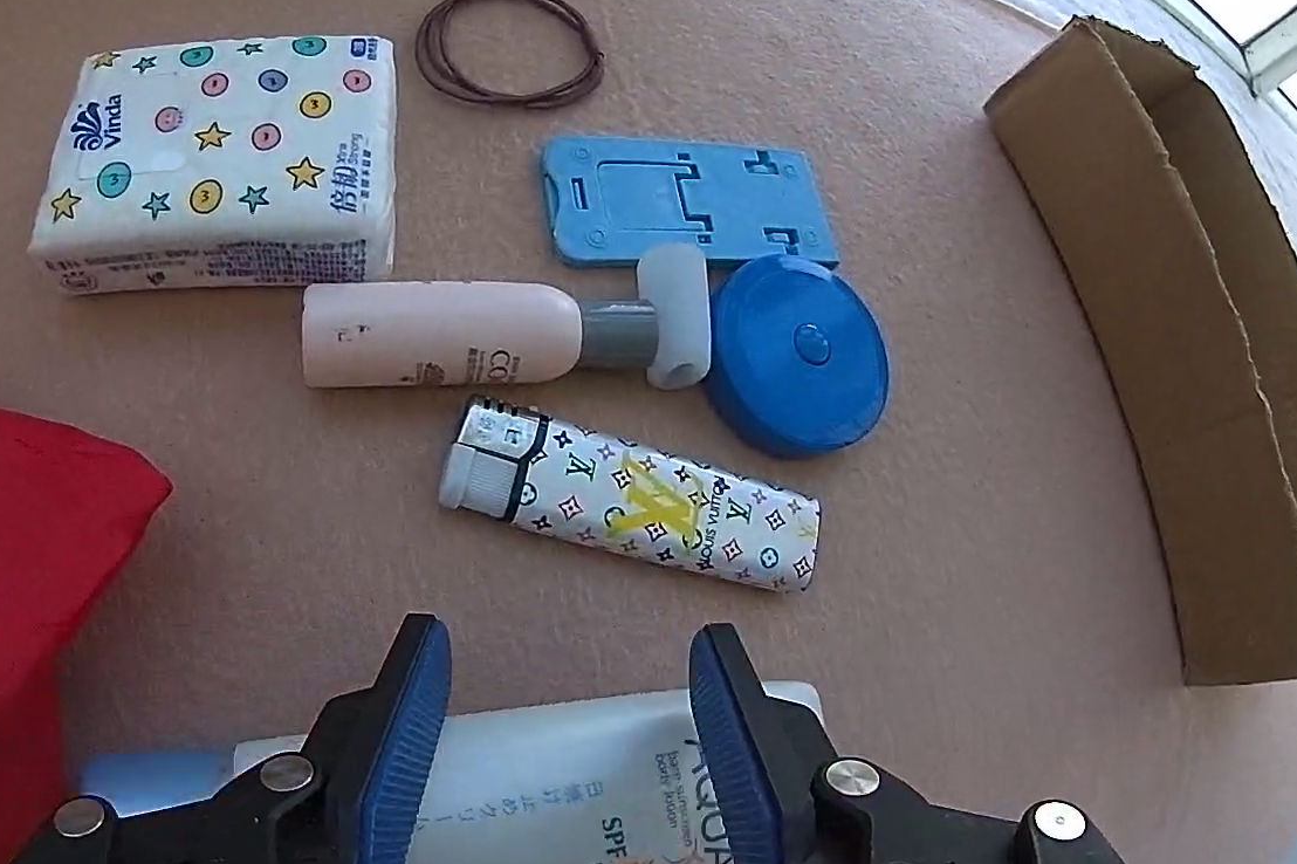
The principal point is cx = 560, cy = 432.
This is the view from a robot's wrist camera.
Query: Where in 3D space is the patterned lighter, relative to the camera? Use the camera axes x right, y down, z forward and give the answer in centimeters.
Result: (-0.8, 0.4, 13.8)
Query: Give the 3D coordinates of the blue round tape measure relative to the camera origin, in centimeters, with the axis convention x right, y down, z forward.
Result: (5.1, -1.5, 15.8)
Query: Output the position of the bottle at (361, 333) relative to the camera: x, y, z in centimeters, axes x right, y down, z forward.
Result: (-3.8, -2.1, 12.7)
